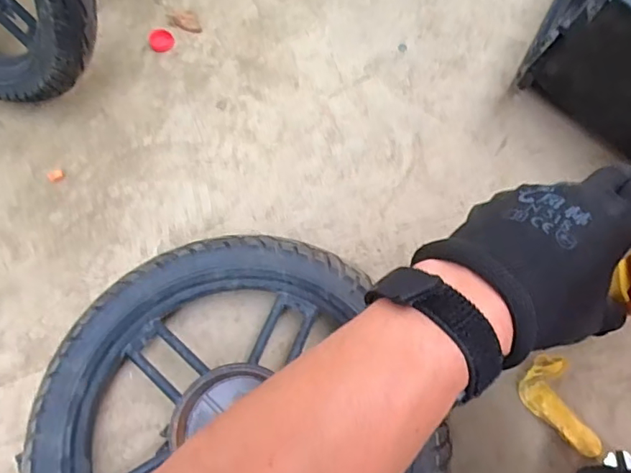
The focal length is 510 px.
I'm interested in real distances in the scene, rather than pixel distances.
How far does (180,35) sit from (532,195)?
59.6 cm

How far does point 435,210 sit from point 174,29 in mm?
442

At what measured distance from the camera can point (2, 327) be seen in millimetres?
552

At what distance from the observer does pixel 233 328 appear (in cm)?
56.0

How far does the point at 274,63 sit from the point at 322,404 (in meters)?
0.603

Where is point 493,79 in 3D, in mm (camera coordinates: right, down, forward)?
(241, -213, 691)

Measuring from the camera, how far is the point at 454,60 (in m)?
0.706

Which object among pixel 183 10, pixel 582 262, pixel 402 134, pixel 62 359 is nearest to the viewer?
pixel 582 262

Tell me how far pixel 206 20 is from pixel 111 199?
0.981 feet

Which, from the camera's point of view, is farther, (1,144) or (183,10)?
(183,10)

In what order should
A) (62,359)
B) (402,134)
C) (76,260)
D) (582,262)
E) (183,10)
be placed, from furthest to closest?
(183,10) → (402,134) → (76,260) → (62,359) → (582,262)

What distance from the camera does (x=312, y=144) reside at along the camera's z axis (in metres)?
0.650

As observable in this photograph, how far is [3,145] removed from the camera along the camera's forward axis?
0.642 meters

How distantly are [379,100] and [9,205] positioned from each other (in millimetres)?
478

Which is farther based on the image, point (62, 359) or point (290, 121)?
point (290, 121)

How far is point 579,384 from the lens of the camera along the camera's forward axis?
545mm

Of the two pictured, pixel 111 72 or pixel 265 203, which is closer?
pixel 265 203

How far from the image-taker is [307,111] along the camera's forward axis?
0.671m

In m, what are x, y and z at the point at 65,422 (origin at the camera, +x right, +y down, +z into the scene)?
(-0.227, 0.168, 0.462)

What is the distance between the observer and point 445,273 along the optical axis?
0.237 m

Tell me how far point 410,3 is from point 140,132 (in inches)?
16.70

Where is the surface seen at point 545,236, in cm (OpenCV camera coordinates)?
(11.2, 0.0, 24.8)

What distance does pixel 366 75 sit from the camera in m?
0.695
